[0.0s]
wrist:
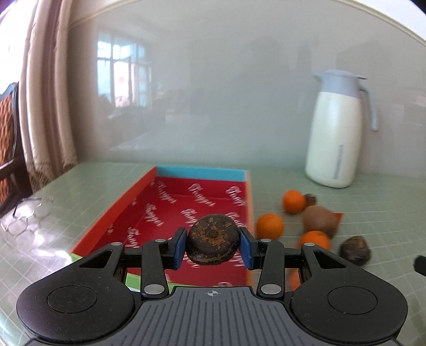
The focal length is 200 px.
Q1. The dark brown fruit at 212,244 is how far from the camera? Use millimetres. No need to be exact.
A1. 120 millimetres

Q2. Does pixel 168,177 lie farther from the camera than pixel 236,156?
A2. No

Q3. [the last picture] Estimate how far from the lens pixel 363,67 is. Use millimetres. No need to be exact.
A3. 362 millimetres

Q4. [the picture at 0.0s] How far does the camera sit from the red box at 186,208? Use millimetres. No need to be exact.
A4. 326 millimetres

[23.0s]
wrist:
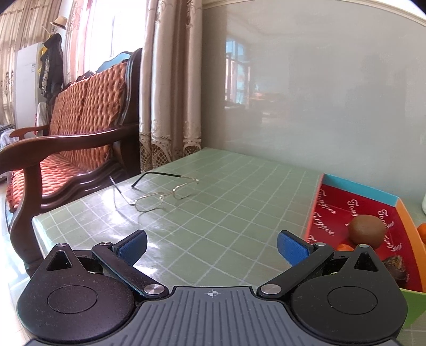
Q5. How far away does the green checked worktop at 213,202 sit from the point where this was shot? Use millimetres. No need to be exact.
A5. 325 millimetres

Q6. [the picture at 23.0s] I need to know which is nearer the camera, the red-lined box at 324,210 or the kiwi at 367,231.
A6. The kiwi

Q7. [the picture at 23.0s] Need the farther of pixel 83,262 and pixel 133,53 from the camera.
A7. Pixel 133,53

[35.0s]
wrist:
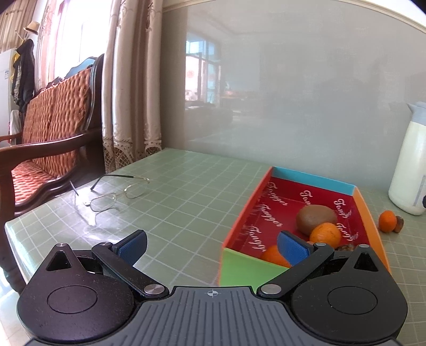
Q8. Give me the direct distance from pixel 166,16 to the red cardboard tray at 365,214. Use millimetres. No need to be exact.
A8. 802 millimetres

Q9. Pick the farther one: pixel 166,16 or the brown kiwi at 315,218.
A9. Pixel 166,16

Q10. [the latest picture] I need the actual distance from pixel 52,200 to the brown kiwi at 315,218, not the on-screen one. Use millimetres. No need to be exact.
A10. 447 millimetres

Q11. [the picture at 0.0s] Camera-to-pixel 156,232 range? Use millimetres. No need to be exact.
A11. 267 millimetres

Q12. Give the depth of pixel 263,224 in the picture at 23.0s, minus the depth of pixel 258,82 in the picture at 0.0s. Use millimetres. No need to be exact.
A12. -172 millimetres

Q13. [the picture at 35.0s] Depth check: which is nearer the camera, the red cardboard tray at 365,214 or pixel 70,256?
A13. Pixel 70,256

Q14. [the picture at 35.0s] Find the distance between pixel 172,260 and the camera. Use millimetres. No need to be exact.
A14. 212 millimetres

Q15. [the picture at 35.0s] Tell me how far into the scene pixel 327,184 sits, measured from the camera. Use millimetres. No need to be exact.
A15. 309 millimetres

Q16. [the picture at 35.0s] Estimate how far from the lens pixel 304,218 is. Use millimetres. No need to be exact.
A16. 245 millimetres

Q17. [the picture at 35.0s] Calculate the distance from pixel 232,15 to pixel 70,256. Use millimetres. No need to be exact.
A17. 660 millimetres

